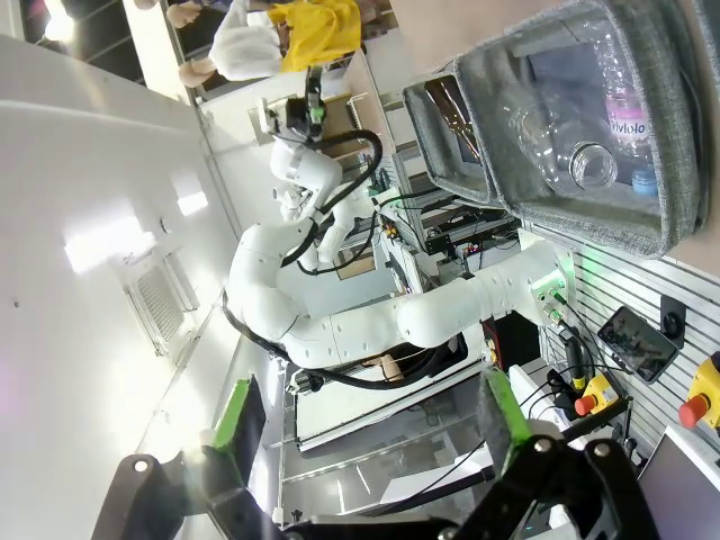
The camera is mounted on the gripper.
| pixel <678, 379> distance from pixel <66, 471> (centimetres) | 212.1 |
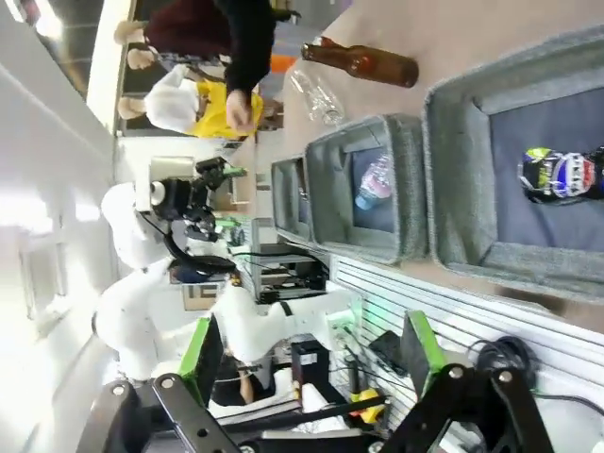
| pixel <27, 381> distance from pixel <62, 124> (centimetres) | 255.1 |
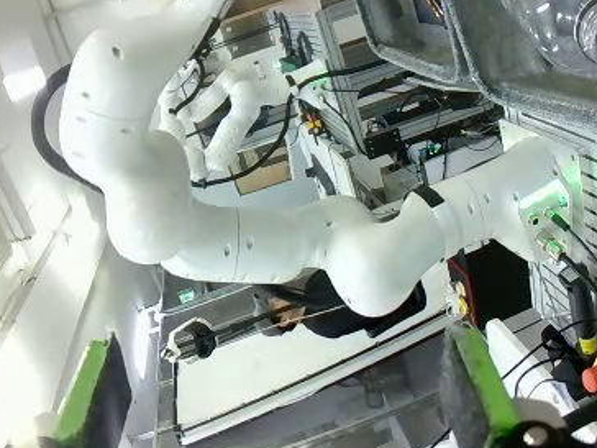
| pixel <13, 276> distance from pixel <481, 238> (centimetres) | 269.5 |
